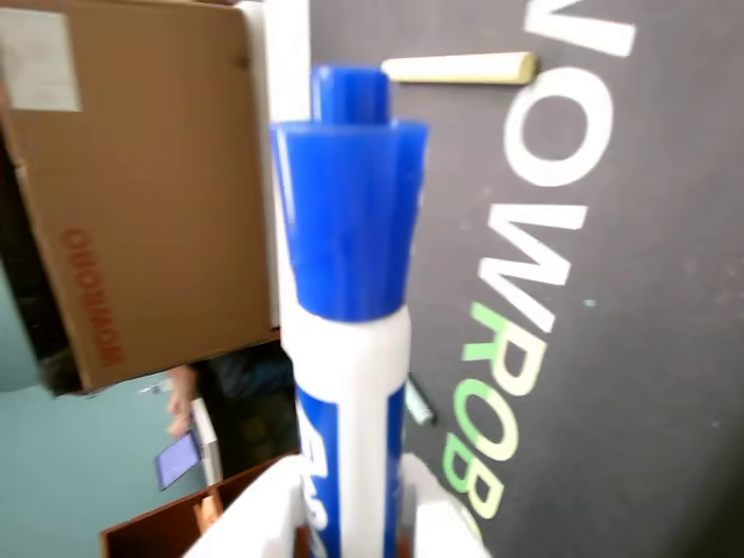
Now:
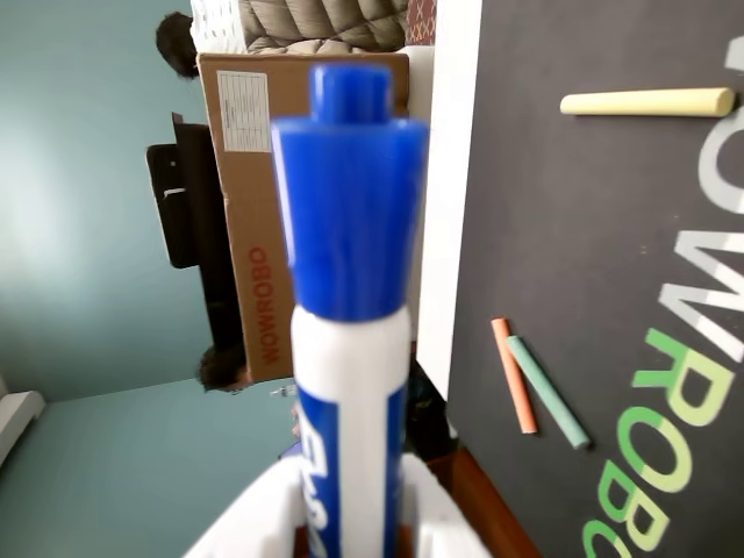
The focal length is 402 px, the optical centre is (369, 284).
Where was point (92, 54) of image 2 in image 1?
out of view
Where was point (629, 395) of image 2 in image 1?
[461, 369]
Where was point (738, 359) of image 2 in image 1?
[548, 330]
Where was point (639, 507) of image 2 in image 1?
[478, 476]
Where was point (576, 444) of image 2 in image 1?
[421, 419]
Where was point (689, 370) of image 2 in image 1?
[508, 342]
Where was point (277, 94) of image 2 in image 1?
[81, 44]
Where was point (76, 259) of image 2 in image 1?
out of view
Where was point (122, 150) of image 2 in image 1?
out of view
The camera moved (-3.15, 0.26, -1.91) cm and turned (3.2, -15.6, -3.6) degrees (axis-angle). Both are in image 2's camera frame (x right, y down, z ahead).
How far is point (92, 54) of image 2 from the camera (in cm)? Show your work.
Match in image 1: out of view, so can't triangulate
Estimated depth ≈ 189.3 cm
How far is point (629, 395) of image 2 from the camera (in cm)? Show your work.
Match in image 1: (461, 369)
Lens distortion: small
Without the rotation = (461, 369) rotated by (-3.2, 15.6, 3.6) degrees = (582, 414)
Shift in x = 582 - 629 = -47 px
Pixels from centre = 582 - 369 = 213 px
Depth = (focal length × move right - pixels from centre × move ahead) / shift = (402 × (-3.15) - 213 × (-1.91)) / (-47) = (-1266.3 - (-406.83)) / (-47) = -859.47 / (-47) = 18.3 cm
